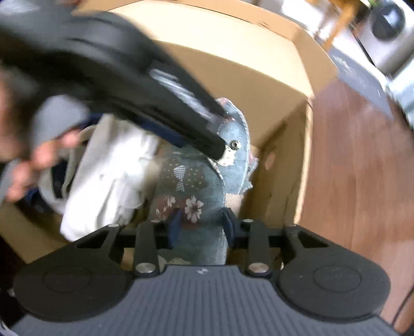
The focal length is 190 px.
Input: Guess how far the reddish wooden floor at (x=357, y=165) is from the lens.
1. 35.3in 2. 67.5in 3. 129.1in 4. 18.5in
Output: 4.
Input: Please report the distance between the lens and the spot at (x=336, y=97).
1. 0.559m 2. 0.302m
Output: 1.
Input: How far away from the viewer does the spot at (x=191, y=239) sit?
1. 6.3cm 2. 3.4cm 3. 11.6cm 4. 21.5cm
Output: 3.
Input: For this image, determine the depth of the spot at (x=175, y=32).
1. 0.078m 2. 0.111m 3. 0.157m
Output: 3.
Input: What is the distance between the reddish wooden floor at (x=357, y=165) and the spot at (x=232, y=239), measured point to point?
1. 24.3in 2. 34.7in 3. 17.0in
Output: 1.
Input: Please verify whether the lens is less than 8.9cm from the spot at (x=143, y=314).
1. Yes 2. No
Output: 1.
